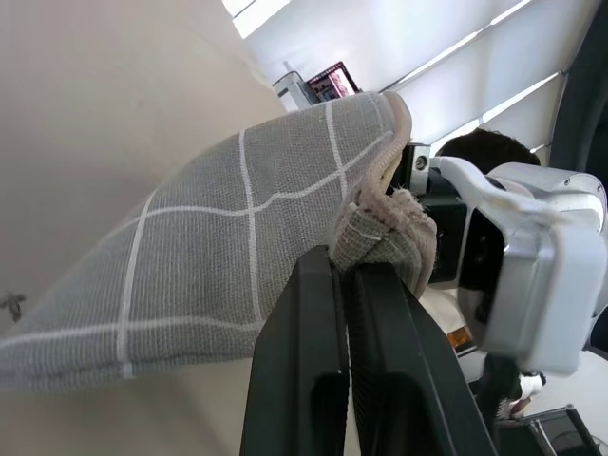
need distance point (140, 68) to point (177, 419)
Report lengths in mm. About 224 mm.
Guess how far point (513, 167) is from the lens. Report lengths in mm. It's about 204 mm away.
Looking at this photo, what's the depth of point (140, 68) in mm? Maybe 250 mm.
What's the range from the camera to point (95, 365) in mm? Looks like 96 mm.
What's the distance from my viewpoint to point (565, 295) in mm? It's about 97 mm away.
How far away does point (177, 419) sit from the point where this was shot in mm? 120 mm or so.
